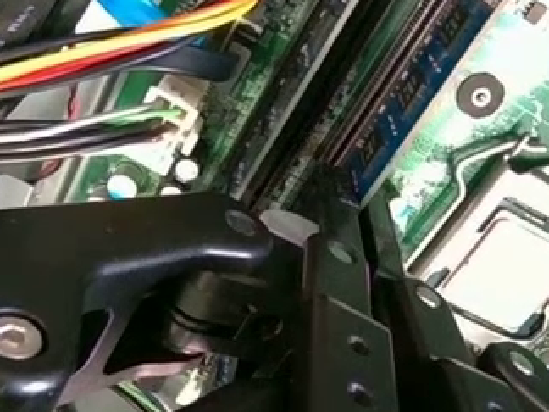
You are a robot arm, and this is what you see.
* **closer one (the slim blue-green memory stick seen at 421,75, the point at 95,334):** The point at 95,334
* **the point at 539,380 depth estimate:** 116 millimeters
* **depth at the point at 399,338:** 118 millimeters
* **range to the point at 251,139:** 166 millimeters
